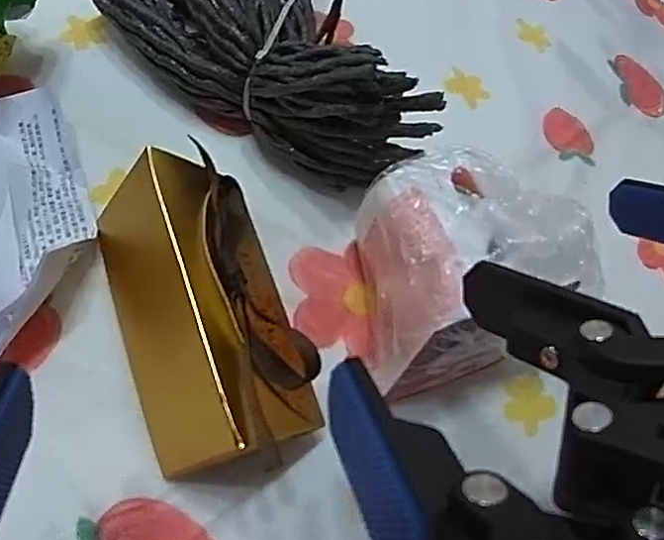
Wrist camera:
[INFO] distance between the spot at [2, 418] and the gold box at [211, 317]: 7.7 cm
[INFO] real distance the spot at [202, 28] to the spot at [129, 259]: 10.5 cm
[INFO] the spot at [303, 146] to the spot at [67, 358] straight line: 11.7 cm
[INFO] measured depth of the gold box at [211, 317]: 16.5 cm
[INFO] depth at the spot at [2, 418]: 9.3 cm
